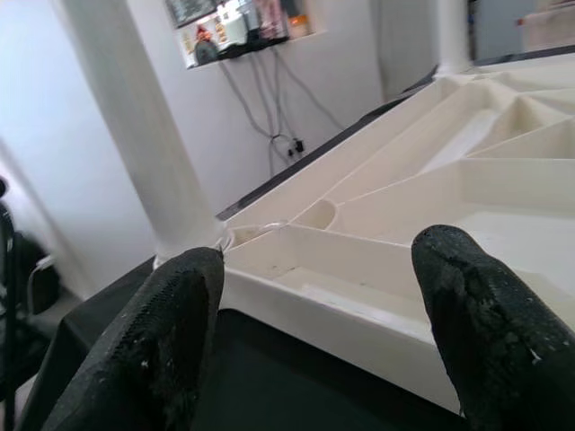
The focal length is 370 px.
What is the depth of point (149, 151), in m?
0.241
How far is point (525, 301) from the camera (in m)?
0.064
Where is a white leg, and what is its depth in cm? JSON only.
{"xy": [102, 31], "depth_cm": 21.6}
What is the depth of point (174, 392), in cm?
7.0
